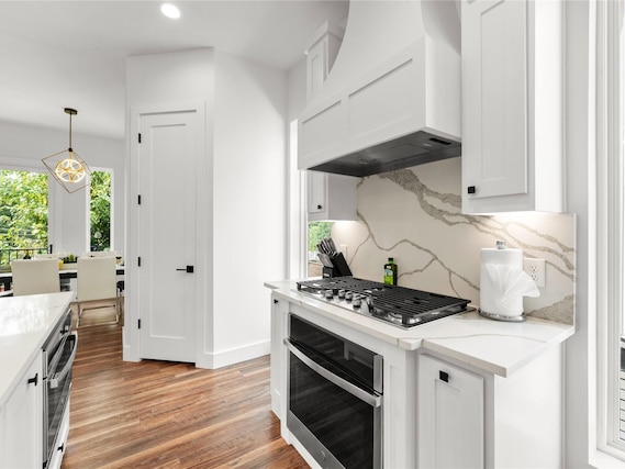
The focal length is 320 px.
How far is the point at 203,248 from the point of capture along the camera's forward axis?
301 centimetres

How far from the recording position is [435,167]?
5.98 feet

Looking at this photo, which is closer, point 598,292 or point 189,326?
point 598,292

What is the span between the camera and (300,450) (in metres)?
1.75

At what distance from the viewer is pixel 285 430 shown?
1896 mm

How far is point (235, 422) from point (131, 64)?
10.7 ft

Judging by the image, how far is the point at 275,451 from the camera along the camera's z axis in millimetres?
1826

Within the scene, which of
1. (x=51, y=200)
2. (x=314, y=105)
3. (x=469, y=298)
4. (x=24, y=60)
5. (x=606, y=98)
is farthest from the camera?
(x=51, y=200)

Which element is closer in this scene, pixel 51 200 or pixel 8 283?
pixel 8 283

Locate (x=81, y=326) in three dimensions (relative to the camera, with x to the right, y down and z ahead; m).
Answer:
(-2.95, 1.18, 4.16)

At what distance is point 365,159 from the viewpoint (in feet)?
6.25

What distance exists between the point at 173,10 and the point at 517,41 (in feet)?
7.93

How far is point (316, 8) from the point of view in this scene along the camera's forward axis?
2432mm

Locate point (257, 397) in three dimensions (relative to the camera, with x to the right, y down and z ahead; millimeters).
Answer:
(-414, 1227, 2445)

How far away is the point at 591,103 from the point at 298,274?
2.66 metres

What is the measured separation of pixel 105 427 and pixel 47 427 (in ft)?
2.82

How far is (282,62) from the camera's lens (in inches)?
127

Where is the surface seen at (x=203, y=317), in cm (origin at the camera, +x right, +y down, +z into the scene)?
(-100, 77, 299)

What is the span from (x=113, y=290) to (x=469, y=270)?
436cm

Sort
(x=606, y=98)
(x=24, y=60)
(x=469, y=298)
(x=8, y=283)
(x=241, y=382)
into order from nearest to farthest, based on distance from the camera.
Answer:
(x=606, y=98) < (x=469, y=298) < (x=241, y=382) < (x=24, y=60) < (x=8, y=283)

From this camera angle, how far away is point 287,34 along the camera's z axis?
2.77 metres

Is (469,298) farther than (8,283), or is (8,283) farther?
(8,283)

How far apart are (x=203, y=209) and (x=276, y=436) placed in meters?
1.96
